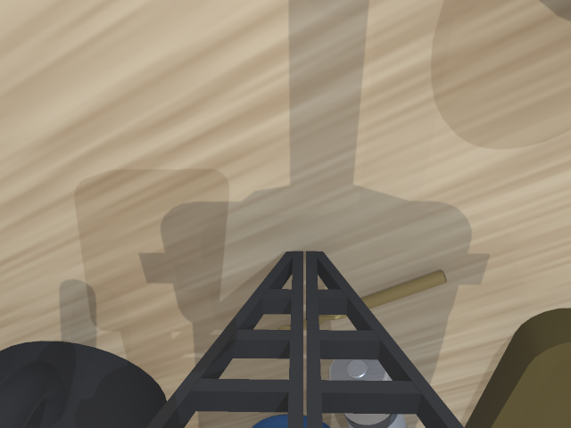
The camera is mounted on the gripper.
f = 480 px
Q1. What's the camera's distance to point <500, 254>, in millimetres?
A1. 128 millimetres.

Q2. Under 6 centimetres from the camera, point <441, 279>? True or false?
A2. False.

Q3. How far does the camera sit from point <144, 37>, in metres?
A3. 0.096 metres.

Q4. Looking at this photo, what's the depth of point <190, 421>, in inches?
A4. 7.3 inches.

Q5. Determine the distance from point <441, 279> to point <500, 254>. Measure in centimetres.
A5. 1.7 centimetres.

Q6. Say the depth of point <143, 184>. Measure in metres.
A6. 0.117 metres.

